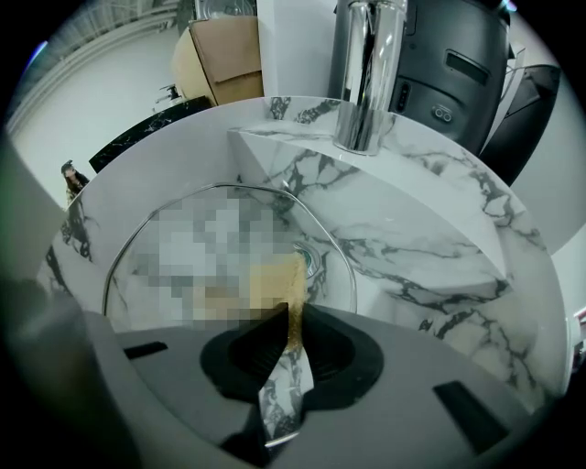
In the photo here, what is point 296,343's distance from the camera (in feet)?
0.324

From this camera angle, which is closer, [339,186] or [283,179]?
[339,186]

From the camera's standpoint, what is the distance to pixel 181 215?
0.716 feet

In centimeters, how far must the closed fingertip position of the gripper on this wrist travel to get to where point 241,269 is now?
9.5

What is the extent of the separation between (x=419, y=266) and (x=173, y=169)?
327 mm

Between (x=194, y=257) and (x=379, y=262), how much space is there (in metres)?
0.248

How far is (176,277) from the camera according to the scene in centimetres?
16.3

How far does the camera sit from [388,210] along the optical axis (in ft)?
0.319

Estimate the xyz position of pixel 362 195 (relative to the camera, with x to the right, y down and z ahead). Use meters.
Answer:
(0.056, -0.034, 0.107)

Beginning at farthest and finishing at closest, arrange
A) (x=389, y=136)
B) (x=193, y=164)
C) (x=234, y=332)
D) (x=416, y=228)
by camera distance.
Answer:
1. (x=193, y=164)
2. (x=389, y=136)
3. (x=416, y=228)
4. (x=234, y=332)

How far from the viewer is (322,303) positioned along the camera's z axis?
0.509 feet

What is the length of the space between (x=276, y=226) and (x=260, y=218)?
1.38 inches

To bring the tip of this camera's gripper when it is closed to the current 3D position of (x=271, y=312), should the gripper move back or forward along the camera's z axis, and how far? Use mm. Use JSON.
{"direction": "back", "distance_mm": 20}

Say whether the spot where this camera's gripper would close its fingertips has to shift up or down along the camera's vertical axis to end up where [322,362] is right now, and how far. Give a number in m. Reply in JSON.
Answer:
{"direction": "down", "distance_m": 0.031}

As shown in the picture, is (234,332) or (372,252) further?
(372,252)

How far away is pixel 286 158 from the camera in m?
0.142

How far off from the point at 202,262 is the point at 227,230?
0.064 metres

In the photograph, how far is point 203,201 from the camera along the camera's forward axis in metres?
0.234

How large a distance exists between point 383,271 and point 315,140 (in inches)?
6.44

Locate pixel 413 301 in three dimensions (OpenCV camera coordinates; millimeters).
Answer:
(145, 81, 130)

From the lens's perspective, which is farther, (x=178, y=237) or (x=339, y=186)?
(x=178, y=237)

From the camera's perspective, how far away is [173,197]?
0.177 metres

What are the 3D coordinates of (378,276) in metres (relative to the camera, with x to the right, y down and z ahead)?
(0.103, 0.050, 0.152)

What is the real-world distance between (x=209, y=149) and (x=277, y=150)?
13.2cm

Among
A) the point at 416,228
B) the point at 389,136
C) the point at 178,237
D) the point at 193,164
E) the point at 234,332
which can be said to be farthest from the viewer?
the point at 178,237

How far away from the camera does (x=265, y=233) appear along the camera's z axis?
0.217 metres

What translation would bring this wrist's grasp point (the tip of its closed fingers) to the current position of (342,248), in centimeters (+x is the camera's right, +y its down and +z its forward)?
(6.8, -3.7, 6.6)
